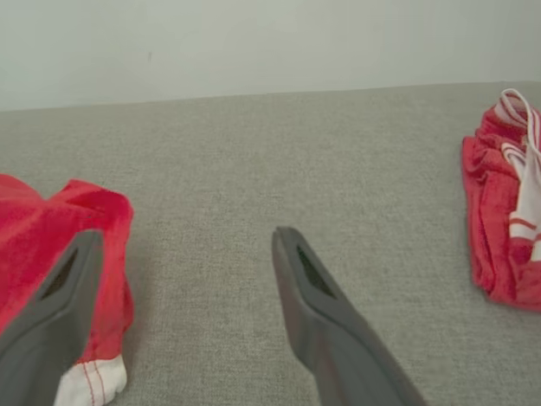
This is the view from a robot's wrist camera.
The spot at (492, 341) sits 21.5 centimeters from the camera.
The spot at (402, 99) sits 42.9 centimeters from the camera.
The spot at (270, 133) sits 36.4 centimeters from the camera.
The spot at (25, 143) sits 35.1 centimeters from the camera.
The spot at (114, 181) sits 29.9 centimeters from the camera.
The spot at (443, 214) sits 28.2 centimeters from the camera.
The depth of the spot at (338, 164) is 32.1 centimeters.
